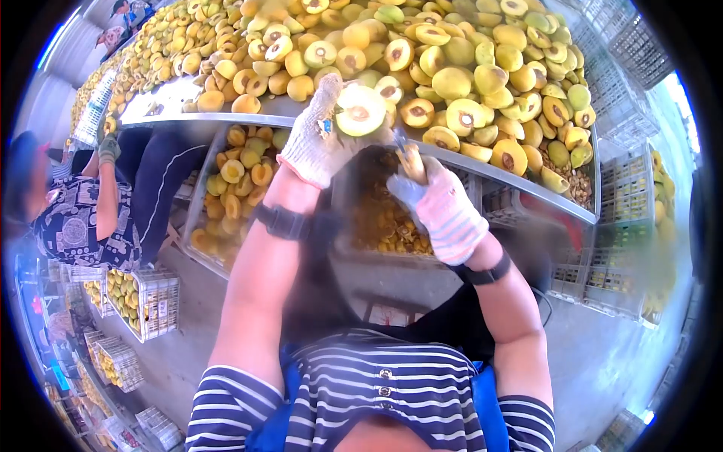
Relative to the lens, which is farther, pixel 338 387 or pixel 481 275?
pixel 481 275

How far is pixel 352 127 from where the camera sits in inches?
11.15

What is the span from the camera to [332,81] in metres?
0.231

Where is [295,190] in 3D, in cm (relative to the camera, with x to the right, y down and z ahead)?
(-7.2, -4.1, 27.5)

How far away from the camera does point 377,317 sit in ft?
2.363

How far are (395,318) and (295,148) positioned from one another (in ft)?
2.210

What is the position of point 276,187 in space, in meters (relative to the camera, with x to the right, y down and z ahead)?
(-0.097, -0.045, 0.274)

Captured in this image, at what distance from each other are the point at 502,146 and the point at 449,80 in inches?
5.85

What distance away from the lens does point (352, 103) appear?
0.266 meters

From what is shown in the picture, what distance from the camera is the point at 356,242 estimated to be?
2.430 feet

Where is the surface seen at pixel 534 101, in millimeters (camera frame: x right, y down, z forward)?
(363, -246, 308)

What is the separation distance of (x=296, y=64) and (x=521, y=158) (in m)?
0.480

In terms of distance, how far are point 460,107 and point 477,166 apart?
0.104 m

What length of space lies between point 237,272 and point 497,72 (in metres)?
0.494

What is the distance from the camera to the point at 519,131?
33.5 cm

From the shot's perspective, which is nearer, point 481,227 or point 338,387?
point 338,387

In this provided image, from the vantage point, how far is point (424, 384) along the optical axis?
0.209 m

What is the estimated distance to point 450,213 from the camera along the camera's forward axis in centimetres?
24.2

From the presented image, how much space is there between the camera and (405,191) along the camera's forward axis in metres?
0.259

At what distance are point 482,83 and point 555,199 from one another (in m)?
0.254

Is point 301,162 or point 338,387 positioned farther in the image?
point 301,162
